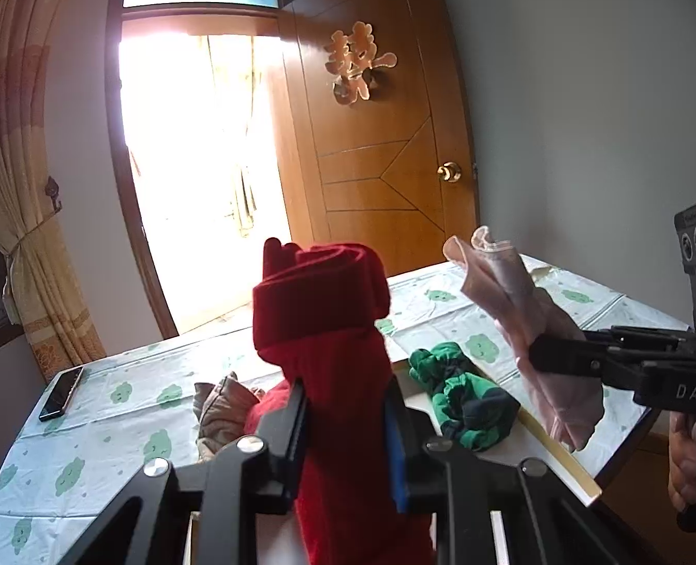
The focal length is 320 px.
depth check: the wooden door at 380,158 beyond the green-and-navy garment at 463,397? Yes
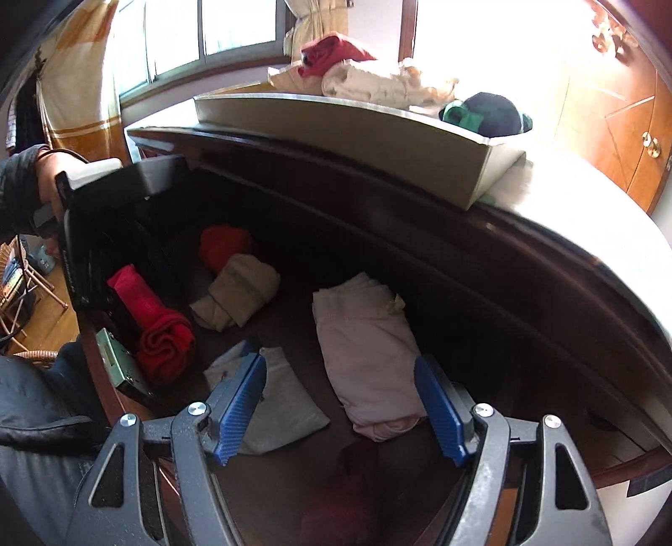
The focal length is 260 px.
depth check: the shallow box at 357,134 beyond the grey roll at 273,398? No
